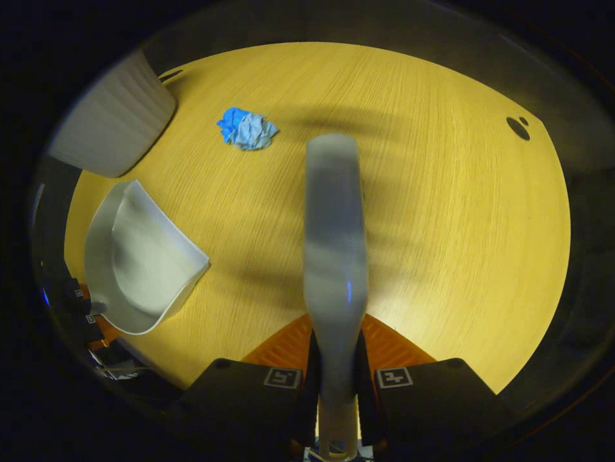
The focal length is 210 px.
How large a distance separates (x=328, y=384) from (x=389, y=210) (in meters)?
0.157

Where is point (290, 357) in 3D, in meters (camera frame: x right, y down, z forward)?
(-0.010, 0.070, 0.083)

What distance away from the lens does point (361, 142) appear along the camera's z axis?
181 millimetres

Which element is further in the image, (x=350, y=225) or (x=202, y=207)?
(x=202, y=207)

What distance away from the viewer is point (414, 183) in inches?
6.64

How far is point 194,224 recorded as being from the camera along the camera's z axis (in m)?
0.197

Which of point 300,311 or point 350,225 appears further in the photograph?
point 300,311

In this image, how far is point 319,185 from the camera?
0.111 m

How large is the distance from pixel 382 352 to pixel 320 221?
0.277 ft

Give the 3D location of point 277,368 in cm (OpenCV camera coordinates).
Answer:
(-1.5, 6.4, 6.7)

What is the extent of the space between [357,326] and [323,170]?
0.099m

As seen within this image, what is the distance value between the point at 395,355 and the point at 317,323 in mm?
45

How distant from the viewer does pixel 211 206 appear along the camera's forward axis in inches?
7.72

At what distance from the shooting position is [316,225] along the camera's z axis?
106 mm

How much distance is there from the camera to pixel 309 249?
0.346 feet

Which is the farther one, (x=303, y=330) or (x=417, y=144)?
(x=417, y=144)

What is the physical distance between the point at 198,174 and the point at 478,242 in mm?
310

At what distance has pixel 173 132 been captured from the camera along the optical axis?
0.213m

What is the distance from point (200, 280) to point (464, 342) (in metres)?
0.294

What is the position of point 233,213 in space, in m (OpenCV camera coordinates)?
(-0.073, -0.020, 0.192)

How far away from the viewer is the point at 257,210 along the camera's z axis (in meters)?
0.188
